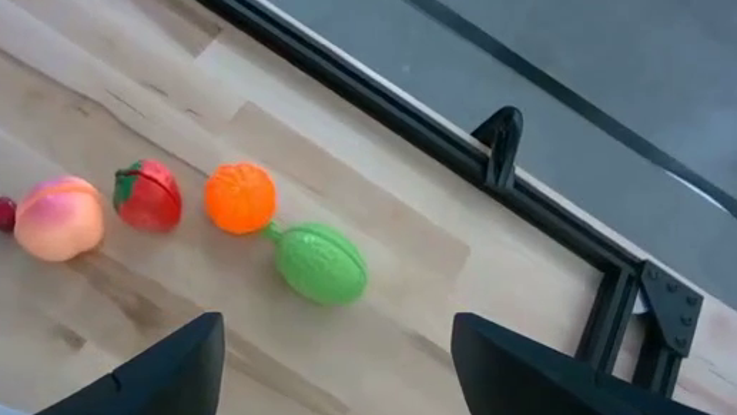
Operator: How wide must the gripper open to fit around the green fruit?
Robot: I'd say 0.059 meters.
Operator: Camera distance of the green fruit?
Robot: 0.315 meters from the camera.
